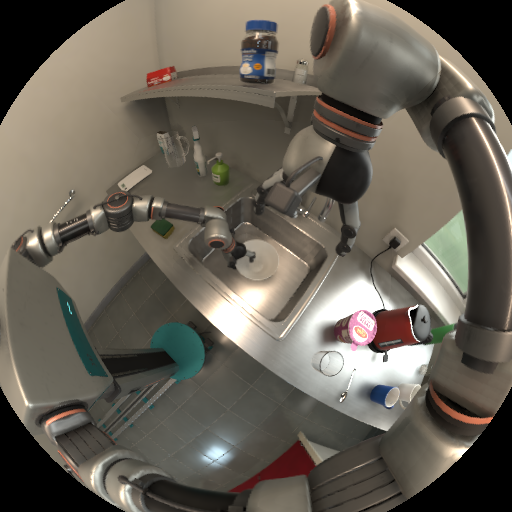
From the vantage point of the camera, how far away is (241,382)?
114.1 centimetres

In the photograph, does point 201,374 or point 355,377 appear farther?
point 201,374

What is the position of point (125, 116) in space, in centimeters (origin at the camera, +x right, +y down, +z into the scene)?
(-78.2, -83.5, 57.8)

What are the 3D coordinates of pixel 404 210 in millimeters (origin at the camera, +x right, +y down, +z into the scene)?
(503, -154, 420)

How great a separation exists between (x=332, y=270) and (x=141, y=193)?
1.024m

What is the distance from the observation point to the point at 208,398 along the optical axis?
1.049 meters

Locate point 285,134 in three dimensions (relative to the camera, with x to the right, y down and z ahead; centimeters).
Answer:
(11.1, -45.7, 53.3)

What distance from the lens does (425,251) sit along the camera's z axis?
0.509 meters

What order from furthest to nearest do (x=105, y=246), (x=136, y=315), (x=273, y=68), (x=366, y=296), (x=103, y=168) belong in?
(x=136, y=315) > (x=105, y=246) > (x=103, y=168) > (x=366, y=296) > (x=273, y=68)

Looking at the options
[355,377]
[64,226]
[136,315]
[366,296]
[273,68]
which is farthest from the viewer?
[136,315]

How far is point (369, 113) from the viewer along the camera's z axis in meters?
0.069

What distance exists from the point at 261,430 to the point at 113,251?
1979 mm

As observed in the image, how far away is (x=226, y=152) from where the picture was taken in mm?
806

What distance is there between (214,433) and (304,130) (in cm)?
183.9

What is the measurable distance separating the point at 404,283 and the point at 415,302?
137 millimetres

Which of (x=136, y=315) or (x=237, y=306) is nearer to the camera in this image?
(x=237, y=306)

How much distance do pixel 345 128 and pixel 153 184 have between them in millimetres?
1008

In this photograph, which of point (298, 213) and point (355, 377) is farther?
point (298, 213)

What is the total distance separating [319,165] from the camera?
0.402ft

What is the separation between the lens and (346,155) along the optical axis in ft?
0.358

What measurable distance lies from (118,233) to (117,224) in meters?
1.006

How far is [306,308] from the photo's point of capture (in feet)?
1.836

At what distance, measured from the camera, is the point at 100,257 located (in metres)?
1.025
